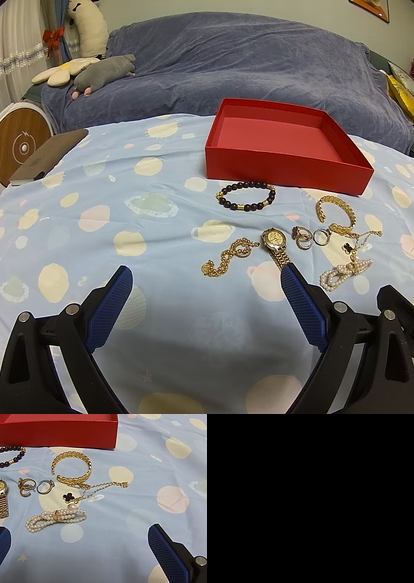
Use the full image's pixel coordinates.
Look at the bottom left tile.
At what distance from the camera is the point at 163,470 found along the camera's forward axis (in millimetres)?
245

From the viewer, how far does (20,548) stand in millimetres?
160

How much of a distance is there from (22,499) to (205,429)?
42.2 cm

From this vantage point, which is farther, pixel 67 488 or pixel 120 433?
pixel 120 433

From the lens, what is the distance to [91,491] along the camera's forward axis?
0.212 metres

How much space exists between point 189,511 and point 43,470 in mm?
211

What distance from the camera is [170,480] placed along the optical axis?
234 mm

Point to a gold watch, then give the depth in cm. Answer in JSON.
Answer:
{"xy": [1, 495], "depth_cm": 18.6}

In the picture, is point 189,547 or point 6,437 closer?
point 189,547

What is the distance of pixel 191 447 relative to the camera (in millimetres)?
285

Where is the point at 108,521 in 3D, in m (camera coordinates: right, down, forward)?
(0.006, 0.026, 0.191)

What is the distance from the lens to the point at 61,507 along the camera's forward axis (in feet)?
0.640

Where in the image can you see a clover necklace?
(68, 497)

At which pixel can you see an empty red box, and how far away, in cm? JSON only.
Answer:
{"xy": [50, 432], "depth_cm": 22.9}

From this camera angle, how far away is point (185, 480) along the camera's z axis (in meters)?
0.237

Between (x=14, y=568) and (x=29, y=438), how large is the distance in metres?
0.193

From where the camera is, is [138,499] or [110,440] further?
[110,440]

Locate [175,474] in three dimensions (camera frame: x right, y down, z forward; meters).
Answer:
(0.111, -0.034, 0.242)

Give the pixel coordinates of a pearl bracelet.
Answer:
(55, 518)

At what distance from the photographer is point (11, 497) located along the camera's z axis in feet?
0.638

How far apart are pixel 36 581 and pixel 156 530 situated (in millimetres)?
122

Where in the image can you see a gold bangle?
(73, 468)

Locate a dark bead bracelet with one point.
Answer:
(5,459)
